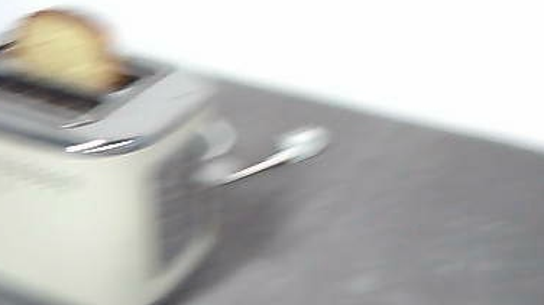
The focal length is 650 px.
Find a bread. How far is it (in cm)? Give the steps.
Position in the image: (60, 46)
Edges: (62, 83), (80, 14)
Apparent size = sqrt((80 - 62)**2 + (83 - 14)**2) = 71 px
Actual size ~ 5.8 cm
Distance from the camera = focal length * actual size / apparent size = 650 * 5.8 / 71 = 53.1 cm
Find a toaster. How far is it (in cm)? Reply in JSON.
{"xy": [64, 195], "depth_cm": 47.5}
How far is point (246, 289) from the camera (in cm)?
59.1
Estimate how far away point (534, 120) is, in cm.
79.0
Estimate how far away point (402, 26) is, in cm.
80.5
